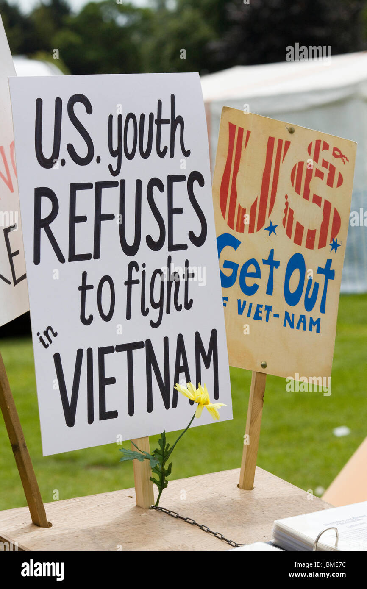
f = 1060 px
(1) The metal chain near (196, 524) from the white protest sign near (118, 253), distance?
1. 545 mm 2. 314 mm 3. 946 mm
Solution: 1
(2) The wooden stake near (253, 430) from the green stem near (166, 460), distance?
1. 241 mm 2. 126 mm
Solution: 1
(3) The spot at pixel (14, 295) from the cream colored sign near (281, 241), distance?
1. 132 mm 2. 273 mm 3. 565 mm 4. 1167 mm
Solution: 3
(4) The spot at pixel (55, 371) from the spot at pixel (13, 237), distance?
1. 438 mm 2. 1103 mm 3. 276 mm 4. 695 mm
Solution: 3
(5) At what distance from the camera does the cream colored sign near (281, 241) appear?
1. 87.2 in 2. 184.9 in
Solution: 1
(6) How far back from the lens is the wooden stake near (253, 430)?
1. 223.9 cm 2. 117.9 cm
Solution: 1
